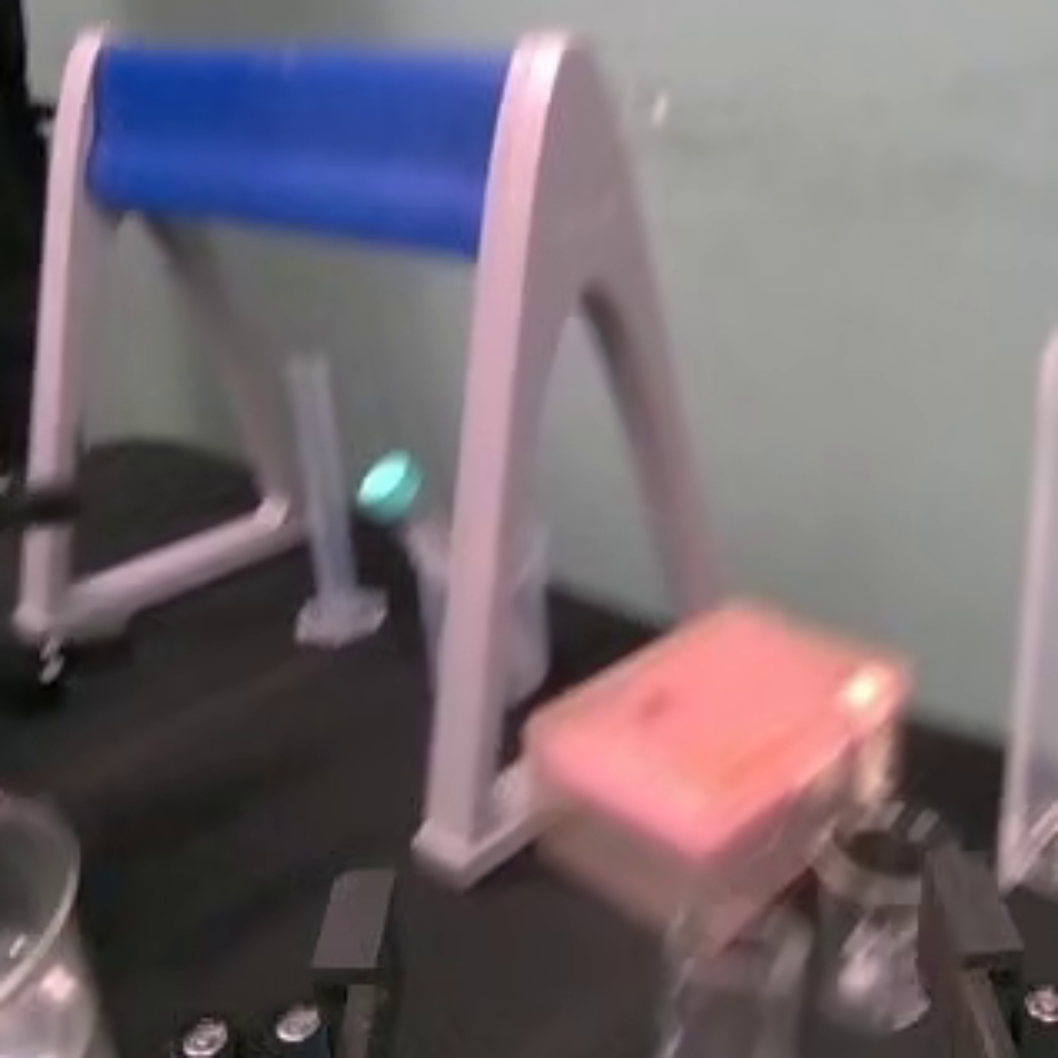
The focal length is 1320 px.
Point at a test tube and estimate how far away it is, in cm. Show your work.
Location: (345, 609)
Edges: (334, 414), (341, 644)
Size in the image = √((341 − 334)² + (644 − 414)²) = 230 px
Physical size ≈ 11.1 cm
Distance = focal length × physical size / size in the image = 1320 × 11.1 / 230 = 63.7 cm
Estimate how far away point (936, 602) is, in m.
0.828
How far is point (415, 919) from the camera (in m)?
0.440
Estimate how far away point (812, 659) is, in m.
0.476
